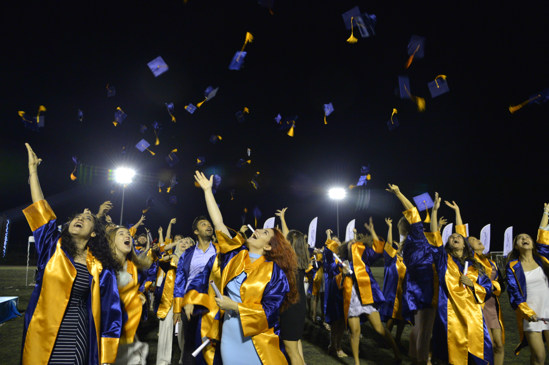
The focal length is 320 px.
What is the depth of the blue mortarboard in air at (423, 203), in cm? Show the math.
Edges: (416, 206), (432, 199)
Physical size ≈ 26.5 cm
Size in pixels = √((432 − 416)² + (206 − 199)²) = 17 px
Depth = focal length × physical size ÷ size in pixels = 320 × 26.5 ÷ 17 = 498.8 cm
